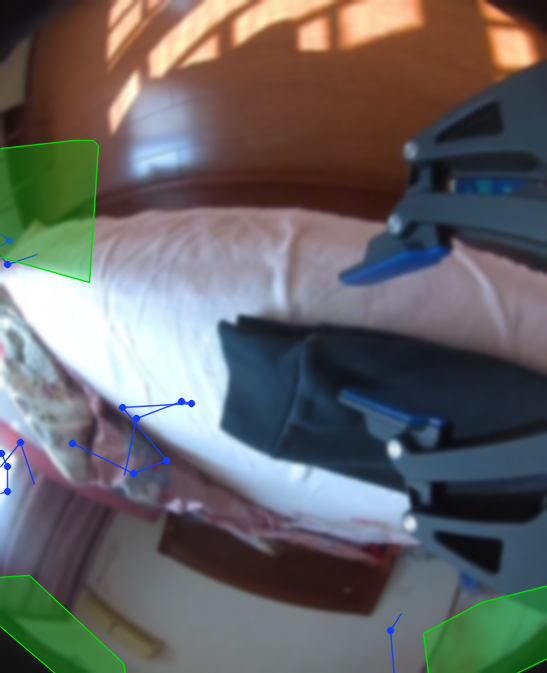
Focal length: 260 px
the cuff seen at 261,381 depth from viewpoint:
6in
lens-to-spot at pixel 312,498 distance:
17in
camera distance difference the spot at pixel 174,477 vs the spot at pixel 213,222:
11in
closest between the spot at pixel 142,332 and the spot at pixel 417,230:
the spot at pixel 417,230
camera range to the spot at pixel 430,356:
5in
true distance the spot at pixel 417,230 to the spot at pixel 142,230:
10in
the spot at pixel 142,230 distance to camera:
9in
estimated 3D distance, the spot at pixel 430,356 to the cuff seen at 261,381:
4in
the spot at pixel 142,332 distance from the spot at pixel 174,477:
18in
